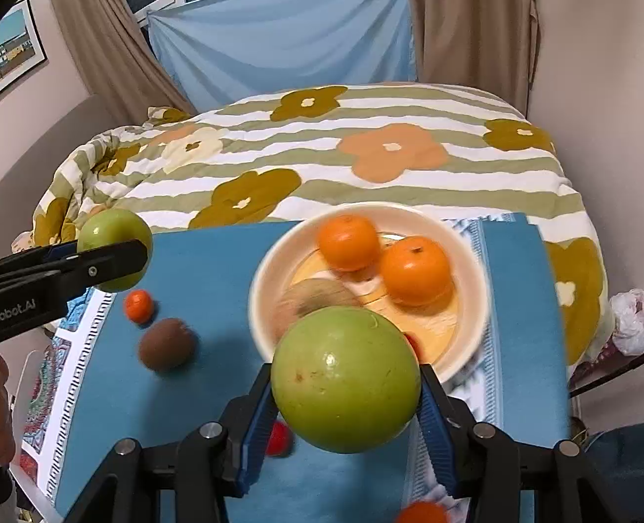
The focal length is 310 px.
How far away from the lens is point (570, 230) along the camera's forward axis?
17.69 inches

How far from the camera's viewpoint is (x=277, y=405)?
9.3 cm

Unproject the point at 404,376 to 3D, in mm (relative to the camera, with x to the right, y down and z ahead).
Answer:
(26, 36, 87)

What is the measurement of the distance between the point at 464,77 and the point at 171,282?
4.450 ft

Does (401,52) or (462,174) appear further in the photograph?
(401,52)

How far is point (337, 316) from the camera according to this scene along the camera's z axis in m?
0.096

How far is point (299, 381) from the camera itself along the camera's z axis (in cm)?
8.4

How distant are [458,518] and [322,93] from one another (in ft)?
3.969

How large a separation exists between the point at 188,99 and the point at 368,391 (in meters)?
1.825

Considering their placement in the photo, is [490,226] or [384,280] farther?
[490,226]

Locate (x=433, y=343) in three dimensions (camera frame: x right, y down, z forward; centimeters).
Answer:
(9.0, 6.6, 22.7)

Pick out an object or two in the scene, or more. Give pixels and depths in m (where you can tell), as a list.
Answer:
- bowl (473, 258): 0.238 m
- red fruit (279, 440)
- flowered striped quilt (344, 164): 0.727 m
- brown kiwi (166, 345): 0.247 m

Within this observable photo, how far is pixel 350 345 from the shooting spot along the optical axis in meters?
0.086

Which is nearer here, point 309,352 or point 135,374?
point 309,352

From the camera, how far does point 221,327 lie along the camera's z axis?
0.285 meters

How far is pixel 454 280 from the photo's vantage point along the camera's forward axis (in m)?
0.257

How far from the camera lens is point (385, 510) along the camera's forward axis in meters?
0.158

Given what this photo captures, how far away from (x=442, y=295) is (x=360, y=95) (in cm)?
94.3
